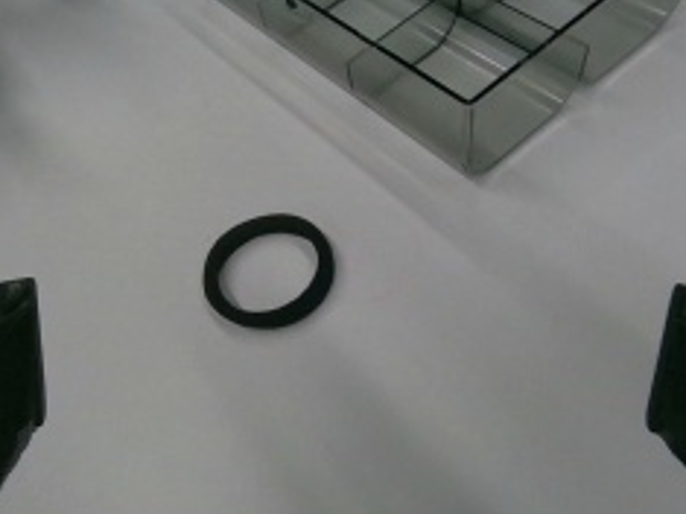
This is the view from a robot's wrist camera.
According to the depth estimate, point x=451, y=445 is 19.2cm from the camera.
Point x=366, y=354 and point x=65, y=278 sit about 12.4cm from each other.
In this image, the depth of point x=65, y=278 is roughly 24.2cm.
